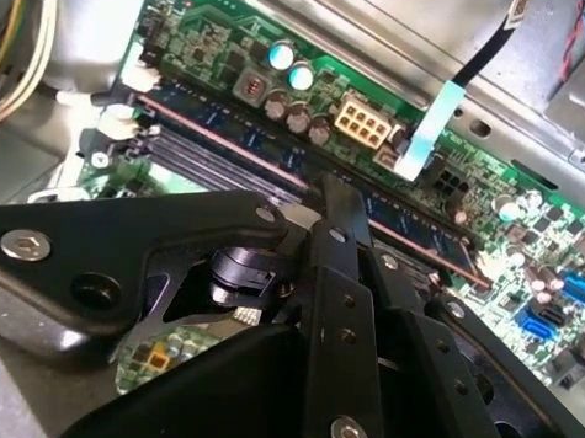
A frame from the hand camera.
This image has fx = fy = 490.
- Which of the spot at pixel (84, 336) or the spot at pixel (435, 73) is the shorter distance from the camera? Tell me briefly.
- The spot at pixel (84, 336), I think.
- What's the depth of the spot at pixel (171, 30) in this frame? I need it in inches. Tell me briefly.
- Roughly 6.8 inches from the viewpoint.
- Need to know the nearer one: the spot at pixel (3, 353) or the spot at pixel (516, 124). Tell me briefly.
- The spot at pixel (3, 353) is in front.
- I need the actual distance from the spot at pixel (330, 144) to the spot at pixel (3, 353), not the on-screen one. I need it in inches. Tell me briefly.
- Close to 5.4 inches.
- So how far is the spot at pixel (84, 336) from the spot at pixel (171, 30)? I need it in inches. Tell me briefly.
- Estimated: 5.3 inches.
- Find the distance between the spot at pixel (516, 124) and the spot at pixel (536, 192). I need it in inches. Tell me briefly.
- Straight line: 1.1 inches.
